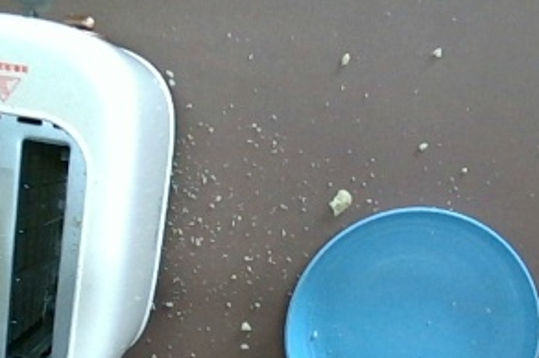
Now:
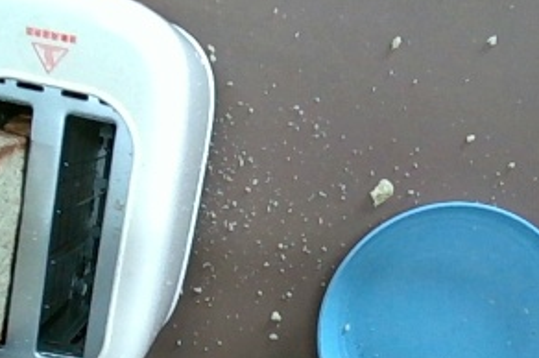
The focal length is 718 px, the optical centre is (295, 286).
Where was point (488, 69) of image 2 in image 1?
[435, 79]
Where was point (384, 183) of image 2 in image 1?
[343, 193]
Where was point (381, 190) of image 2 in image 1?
[340, 201]
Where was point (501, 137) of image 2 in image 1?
[452, 144]
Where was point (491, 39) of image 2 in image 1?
[437, 51]
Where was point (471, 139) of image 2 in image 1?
[424, 147]
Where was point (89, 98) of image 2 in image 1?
[43, 123]
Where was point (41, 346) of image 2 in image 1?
out of view
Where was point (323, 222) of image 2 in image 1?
[287, 233]
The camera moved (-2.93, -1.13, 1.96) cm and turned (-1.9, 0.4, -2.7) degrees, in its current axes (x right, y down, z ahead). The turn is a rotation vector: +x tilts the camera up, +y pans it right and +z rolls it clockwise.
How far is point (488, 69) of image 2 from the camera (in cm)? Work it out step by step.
In image 1: (435, 79)
Lens distortion: small
With the camera's turn undone = (435, 79) rotated by (1.9, -0.4, 2.7) degrees = (441, 60)
Shift in x = 441 - 488 = -47 px
Pixels from centre = 441 - 295 = 146 px
Depth = (focal length · move right - pixels from centre · move ahead) / shift = (718 · (-2.93) - 146 · 1.96) / (-47) = (-2103.74 - 286.16) / (-47) = -2389.9 / (-47) = 50.8 cm
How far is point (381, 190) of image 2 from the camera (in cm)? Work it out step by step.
In image 1: (340, 201)
Lens distortion: small
With the camera's turn undone = (340, 201) rotated by (1.9, -0.4, 2.7) degrees = (340, 179)
Shift in x = 340 - 381 = -41 px
Pixels from centre = 340 - 295 = 45 px
Depth = (focal length · move right - pixels from centre · move ahead) / shift = (718 · (-2.93) - 45 · 1.96) / (-41) = (-2103.74 - 88.2) / (-41) = -2191.94 / (-41) = 53.5 cm
